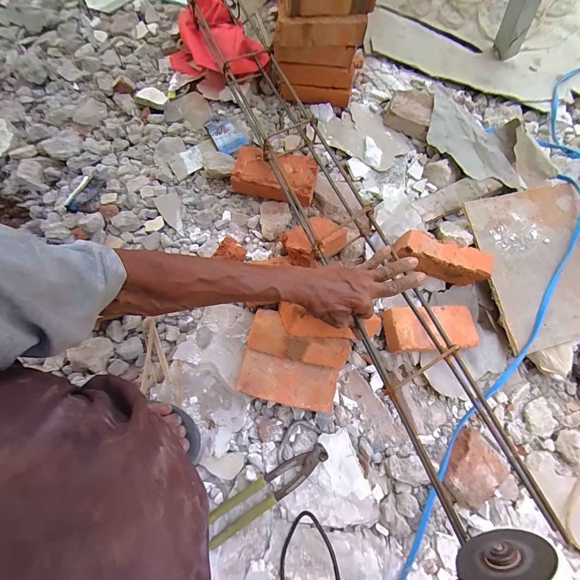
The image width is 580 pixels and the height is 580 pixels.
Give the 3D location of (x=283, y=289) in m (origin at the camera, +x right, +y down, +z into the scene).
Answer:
(-0.009, 0.000, 0.394)

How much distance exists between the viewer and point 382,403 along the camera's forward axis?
54.9cm

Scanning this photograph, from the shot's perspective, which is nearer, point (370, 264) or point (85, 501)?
point (85, 501)

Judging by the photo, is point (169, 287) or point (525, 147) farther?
point (525, 147)

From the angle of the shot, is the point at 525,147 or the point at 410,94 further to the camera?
the point at 410,94

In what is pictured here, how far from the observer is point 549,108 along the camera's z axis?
2.395ft

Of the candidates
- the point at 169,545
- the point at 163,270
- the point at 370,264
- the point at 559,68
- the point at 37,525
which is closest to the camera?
the point at 37,525

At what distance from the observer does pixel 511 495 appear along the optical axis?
1.660 feet

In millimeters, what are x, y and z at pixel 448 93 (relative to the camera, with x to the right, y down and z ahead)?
(362, -448, 691)

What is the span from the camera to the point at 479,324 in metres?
0.589

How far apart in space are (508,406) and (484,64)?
0.809 m

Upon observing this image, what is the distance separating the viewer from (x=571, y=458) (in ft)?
1.755

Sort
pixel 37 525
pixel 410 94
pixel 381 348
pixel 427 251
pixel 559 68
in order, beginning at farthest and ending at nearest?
pixel 559 68
pixel 410 94
pixel 381 348
pixel 427 251
pixel 37 525

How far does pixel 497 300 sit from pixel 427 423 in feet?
0.843

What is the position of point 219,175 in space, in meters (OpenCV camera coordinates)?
(-0.147, -0.240, 0.631)

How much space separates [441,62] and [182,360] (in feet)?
2.998

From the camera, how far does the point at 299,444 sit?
50.9cm

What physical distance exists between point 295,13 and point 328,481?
0.791 metres

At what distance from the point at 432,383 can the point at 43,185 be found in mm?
875

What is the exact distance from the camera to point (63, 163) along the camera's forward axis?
2.155ft

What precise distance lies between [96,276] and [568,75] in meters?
1.113

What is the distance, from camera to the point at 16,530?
0.322ft

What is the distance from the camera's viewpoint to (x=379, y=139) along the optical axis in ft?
2.215
